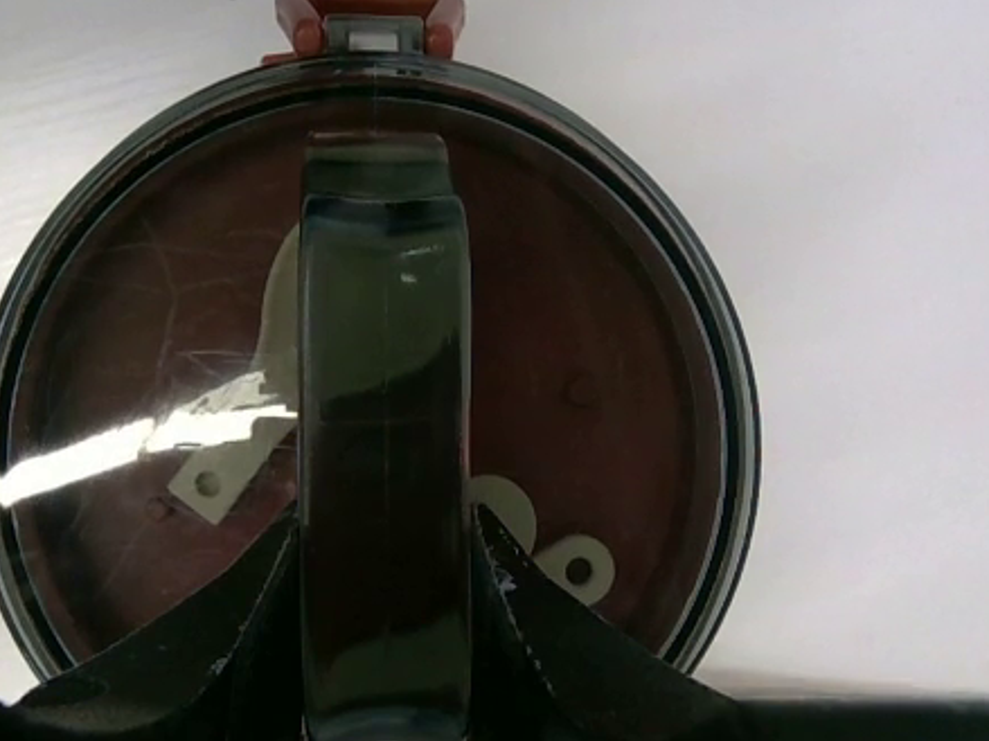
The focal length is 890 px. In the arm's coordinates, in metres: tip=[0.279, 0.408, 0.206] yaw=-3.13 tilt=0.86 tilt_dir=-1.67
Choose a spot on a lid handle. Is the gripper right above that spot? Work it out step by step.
Lid handle: at (388, 393)
Going straight down, the gripper lands at: (385, 516)
Gap right in the image ≈ -0.005 m
Gap up in the image ≈ 0.021 m
Image right, in the arm's axes = (cos(yaw), sin(yaw)) = (cos(-3.13), sin(-3.13)) = (-1.000, -0.012)
Image up, in the arm's axes = (-sin(yaw), cos(yaw)) = (0.012, -1.000)
Move = gap right × image right + gap up × image up = -0.005 × (-1.000, -0.012) + 0.021 × (0.012, -1.000) = (0.005, -0.021) m
Goal = tip + move = (0.279, 0.408) + (0.005, -0.021) = (0.284, 0.387) m
Length of the move = √(0.005² + (-0.021)²) = 0.022 m
Lined up (within 0.02 m)? 0.022 ≥ 0.02, so no
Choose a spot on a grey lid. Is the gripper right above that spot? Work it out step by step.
Grey lid: at (600, 356)
Going straight down, the gripper lands at: (385, 516)
Gap right in the image ≈ 0.041 m
Gap up in the image ≈ 0.028 m
Image right, in the arm's axes = (cos(yaw), sin(yaw)) = (cos(-3.13), sin(-3.13)) = (-1.000, -0.012)
Image up, in the arm's axes = (-sin(yaw), cos(yaw)) = (0.012, -1.000)
Move = gap right × image right + gap up × image up = 0.041 × (-1.000, -0.012) + 0.028 × (0.012, -1.000) = (-0.041, -0.028) m
Goal = tip + move = (0.279, 0.408) + (-0.041, -0.028) = (0.238, 0.380) m
Length of the move = √((-0.041)² + (-0.028)²) = 0.050 m
Lined up (within 0.02 m)? 0.050 ≥ 0.02, so no
